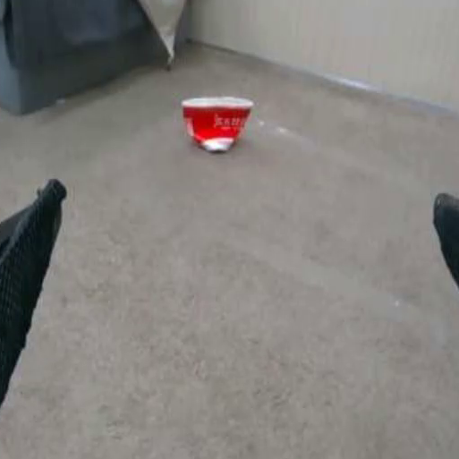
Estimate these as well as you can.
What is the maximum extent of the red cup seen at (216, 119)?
12.8cm end to end.
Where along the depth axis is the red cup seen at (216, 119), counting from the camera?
It's roughly 95.1cm from the lens.
